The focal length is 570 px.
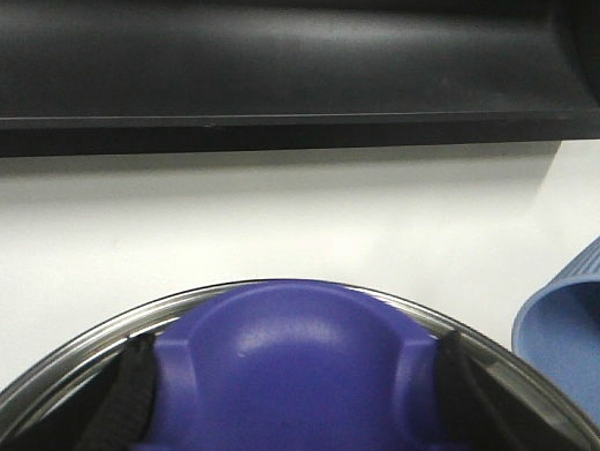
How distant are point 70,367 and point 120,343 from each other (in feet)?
0.05

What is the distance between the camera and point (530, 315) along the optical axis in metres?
0.27

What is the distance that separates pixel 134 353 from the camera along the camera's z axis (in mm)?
99

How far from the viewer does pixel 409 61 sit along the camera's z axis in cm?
39.5

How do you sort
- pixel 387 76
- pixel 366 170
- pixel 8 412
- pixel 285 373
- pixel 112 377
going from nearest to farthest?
pixel 112 377 < pixel 285 373 < pixel 8 412 < pixel 387 76 < pixel 366 170

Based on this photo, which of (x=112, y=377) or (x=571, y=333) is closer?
(x=112, y=377)

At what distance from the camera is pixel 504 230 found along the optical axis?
1.655 ft

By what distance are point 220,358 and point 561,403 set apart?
11.8cm

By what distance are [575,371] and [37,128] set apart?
0.30 meters

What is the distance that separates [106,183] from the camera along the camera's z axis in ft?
1.30

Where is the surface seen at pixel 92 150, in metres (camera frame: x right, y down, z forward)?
(-0.119, -0.043, 0.325)

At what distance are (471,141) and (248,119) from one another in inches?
6.46

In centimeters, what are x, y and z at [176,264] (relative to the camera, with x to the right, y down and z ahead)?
(-9.3, 3.0, 42.9)

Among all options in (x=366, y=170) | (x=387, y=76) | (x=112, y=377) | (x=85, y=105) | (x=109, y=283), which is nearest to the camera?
(x=112, y=377)

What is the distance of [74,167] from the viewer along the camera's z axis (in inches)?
15.27

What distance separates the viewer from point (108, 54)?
13.28 inches

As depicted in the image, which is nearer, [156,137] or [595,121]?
[156,137]

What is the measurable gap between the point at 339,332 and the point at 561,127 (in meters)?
0.36

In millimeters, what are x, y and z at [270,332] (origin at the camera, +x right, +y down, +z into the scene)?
(-6, 22, 115)

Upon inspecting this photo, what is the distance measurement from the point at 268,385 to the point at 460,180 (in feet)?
1.32

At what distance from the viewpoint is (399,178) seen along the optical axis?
46.3 centimetres

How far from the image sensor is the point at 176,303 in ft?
0.56

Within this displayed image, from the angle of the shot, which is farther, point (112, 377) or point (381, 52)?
point (381, 52)
